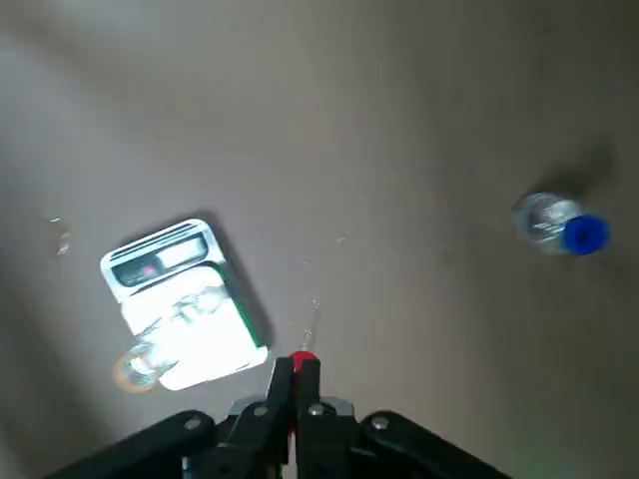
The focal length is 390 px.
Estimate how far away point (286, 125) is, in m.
0.45
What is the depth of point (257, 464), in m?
0.08
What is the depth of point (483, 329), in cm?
49.0
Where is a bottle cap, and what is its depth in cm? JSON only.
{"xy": [586, 232], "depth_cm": 34.8}
